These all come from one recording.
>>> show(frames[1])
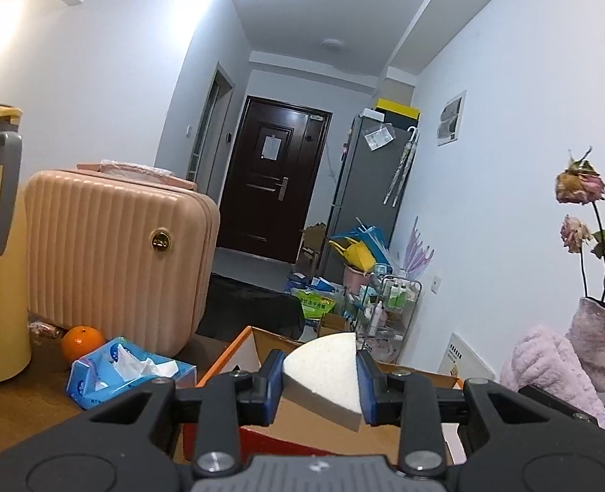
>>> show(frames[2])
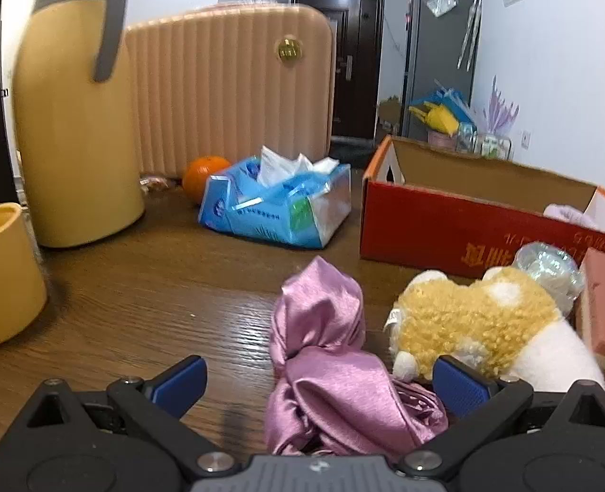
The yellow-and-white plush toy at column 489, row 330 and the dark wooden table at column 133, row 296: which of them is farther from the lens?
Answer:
dark wooden table
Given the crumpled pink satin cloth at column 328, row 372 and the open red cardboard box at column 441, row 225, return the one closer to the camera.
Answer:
crumpled pink satin cloth
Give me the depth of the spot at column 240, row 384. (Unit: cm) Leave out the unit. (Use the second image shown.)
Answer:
18.0
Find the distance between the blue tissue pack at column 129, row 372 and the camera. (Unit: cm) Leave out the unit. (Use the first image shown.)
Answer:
33.3
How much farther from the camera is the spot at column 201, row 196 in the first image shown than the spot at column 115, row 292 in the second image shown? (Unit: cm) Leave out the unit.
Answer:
23.1
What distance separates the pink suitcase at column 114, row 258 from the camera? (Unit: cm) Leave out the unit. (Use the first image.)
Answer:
41.9
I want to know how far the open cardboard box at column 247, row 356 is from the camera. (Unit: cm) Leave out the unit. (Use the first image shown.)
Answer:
46.3
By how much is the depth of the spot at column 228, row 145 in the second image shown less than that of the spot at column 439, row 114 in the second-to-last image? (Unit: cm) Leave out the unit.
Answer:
191.7
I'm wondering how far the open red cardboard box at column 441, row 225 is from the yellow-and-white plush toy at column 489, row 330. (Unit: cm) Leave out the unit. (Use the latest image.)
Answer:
12.5
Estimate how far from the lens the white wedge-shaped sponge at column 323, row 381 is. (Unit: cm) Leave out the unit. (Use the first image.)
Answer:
12.5
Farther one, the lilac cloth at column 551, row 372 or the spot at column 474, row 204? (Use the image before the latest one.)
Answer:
spot at column 474, row 204
